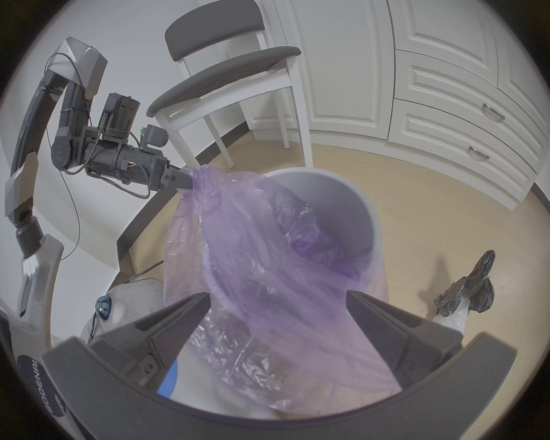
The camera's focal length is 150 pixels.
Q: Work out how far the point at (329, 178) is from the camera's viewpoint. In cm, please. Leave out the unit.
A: 21.0
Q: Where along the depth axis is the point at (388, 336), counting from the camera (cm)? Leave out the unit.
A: 4.6
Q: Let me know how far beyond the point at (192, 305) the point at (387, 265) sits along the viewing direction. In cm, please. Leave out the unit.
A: 24.7
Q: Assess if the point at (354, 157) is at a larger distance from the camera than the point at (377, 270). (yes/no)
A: Yes
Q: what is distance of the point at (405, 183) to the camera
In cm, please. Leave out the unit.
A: 43.8
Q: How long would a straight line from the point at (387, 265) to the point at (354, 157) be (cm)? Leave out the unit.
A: 49.2
